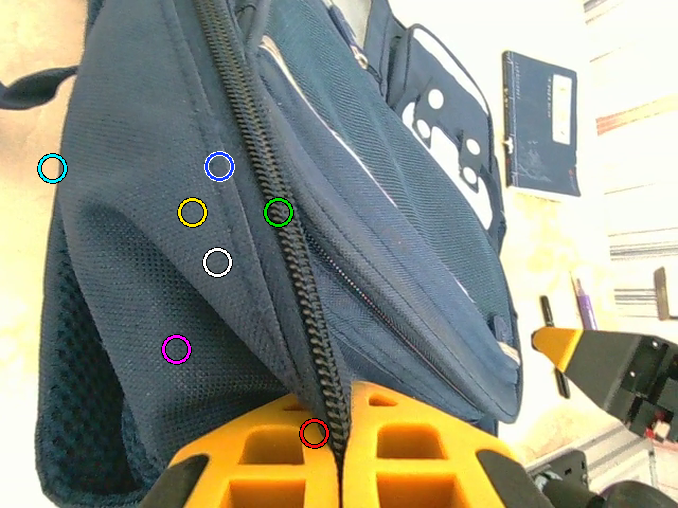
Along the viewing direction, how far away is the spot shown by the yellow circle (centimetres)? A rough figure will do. About 8 cm.
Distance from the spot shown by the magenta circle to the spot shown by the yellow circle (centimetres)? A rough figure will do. About 3 cm.
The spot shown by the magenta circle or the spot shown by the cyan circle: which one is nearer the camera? The spot shown by the magenta circle.
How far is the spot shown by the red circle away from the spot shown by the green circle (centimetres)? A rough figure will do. About 4 cm.
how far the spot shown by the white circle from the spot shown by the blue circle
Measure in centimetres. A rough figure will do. About 2 cm.
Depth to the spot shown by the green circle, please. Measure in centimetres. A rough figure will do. About 7 cm.
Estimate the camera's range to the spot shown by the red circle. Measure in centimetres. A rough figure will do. About 7 cm.
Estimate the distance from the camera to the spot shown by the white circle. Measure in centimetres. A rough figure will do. About 8 cm.
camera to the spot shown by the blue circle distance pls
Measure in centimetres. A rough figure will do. About 8 cm.
